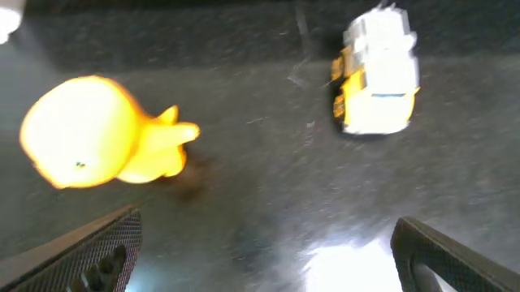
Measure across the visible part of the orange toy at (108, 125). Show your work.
True size ≈ 6.7 cm
Edge pixels: (105, 78), (113, 178)
Size in the image = √((113 - 105)² + (178 - 78)²) = 100 px
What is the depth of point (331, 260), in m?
0.237
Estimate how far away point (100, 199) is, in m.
0.273
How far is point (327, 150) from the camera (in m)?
0.265
